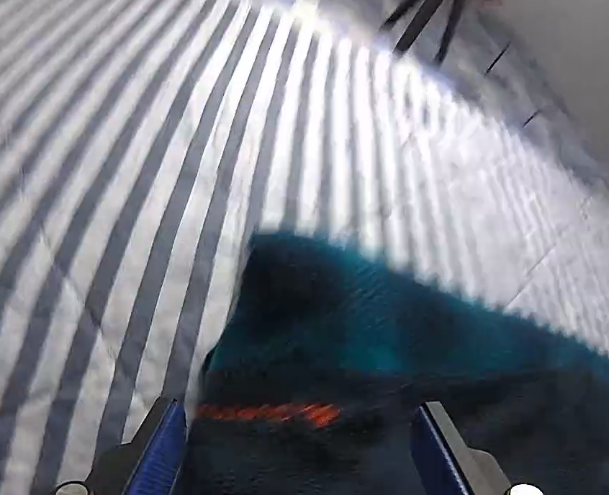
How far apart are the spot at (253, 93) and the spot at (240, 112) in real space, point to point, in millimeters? 31 millimeters
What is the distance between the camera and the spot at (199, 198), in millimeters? 243 millimeters
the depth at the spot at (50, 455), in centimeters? 13.6 centimeters
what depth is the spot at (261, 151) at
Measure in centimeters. 28.8 centimeters
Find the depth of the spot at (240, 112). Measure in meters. 0.304 meters
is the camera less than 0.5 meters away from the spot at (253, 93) yep
